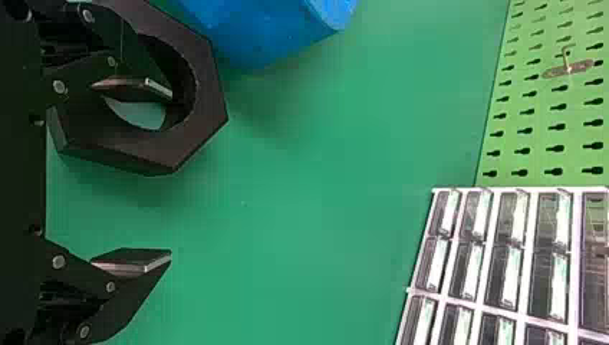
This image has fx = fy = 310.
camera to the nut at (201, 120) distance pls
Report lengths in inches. 7.2
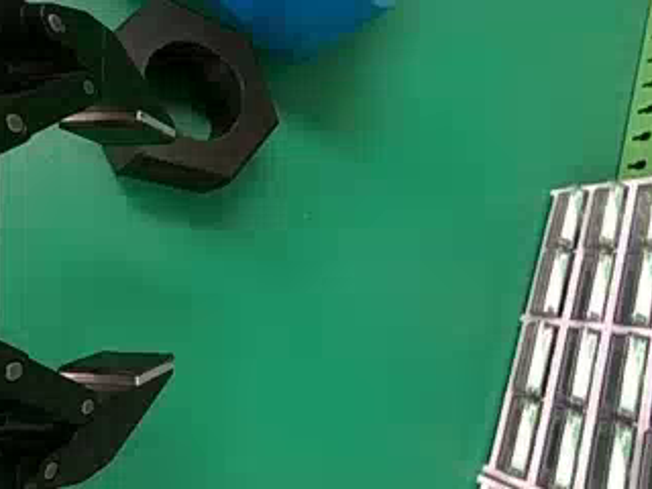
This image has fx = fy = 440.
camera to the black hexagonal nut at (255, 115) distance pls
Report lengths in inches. 9.8
